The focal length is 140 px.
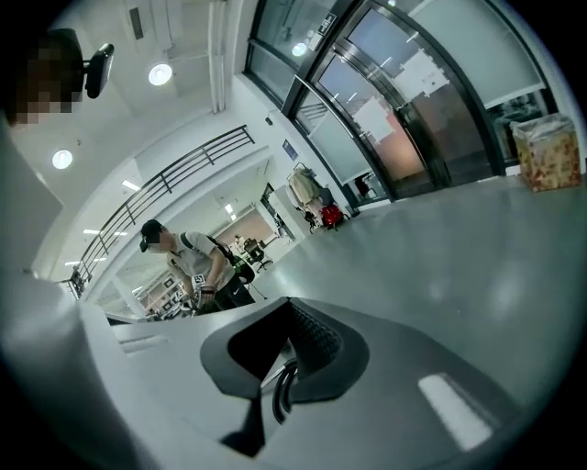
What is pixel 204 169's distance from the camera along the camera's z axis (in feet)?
9.618

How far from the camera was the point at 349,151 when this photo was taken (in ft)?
6.792

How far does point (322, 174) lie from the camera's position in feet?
8.433

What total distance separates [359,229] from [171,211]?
3726 millimetres

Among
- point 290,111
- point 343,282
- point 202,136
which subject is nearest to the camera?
point 343,282

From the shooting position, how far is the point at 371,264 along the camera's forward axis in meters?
1.213

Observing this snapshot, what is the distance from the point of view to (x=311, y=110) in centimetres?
206.1

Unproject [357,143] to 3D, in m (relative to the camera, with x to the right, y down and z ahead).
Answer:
(0.989, -1.300, 1.807)

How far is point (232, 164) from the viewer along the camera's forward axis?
116.37 inches

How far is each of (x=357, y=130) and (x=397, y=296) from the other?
7.097 ft

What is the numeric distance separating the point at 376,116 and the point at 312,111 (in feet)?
3.982

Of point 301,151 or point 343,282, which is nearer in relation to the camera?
point 343,282

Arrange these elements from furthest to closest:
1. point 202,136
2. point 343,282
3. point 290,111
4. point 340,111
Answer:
point 202,136, point 290,111, point 340,111, point 343,282

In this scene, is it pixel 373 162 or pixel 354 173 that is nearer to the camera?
pixel 373 162

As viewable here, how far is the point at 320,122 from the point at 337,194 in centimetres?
137.5

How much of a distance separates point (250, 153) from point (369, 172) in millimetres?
2657

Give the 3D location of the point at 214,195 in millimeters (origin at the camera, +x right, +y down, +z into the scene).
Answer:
(-2013, -882, 3272)

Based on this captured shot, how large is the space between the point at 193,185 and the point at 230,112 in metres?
2.672

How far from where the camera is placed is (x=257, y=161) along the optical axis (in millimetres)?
3189

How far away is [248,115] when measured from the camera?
2.877m

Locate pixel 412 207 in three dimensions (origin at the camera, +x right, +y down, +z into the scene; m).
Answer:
(1.555, -0.276, 1.463)

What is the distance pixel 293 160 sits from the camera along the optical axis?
283.0 cm
